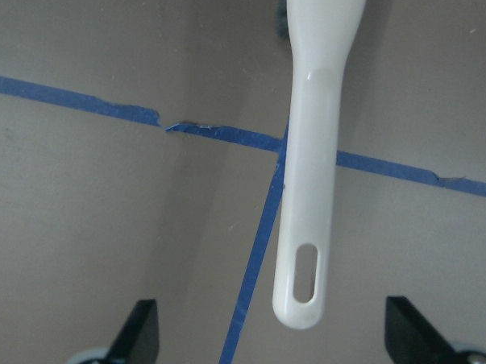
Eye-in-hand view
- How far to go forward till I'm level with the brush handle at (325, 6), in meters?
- about 0.021 m
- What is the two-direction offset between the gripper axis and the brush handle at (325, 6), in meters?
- 0.025 m to the right, 0.131 m up
